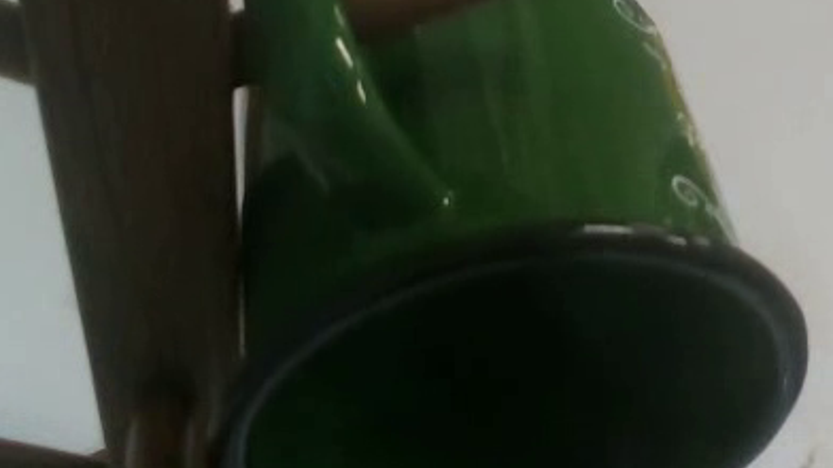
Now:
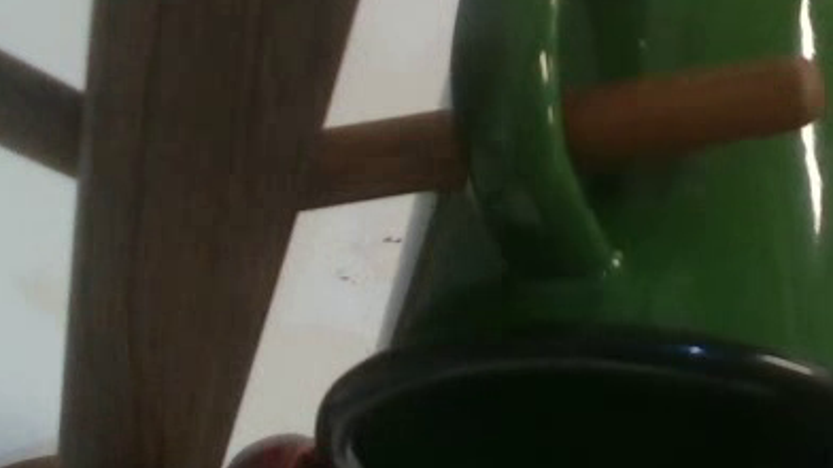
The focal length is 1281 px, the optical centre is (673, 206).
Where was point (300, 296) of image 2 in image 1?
hidden
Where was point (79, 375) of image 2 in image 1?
[84, 279]
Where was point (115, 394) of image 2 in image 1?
[120, 293]
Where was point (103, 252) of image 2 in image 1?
[70, 147]
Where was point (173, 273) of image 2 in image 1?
[137, 158]
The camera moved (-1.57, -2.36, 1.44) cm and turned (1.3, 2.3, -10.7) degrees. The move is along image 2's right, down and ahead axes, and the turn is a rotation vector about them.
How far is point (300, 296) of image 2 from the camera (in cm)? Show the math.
Match in image 1: hidden, so can't triangulate
Depth by eye ≈ 44.8 cm
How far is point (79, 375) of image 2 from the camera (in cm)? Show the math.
Match in image 1: (84, 279)
Lens distortion: small
Corrected for the turn = (84, 279) rotated by (-1.3, -2.3, 10.7) degrees = (14, 192)
Shift in y = 192 − 375 = -183 px
Pixels from centre = 192 − 206 = -14 px
Depth = (focal length × move down − pixels from centre × move ahead) ÷ shift = (1281 × (-2.36) − (-14) × 1.44) ÷ (-183) = (-3023.16 − (-20.16)) ÷ (-183) = -3003 ÷ (-183) = 16.4 cm
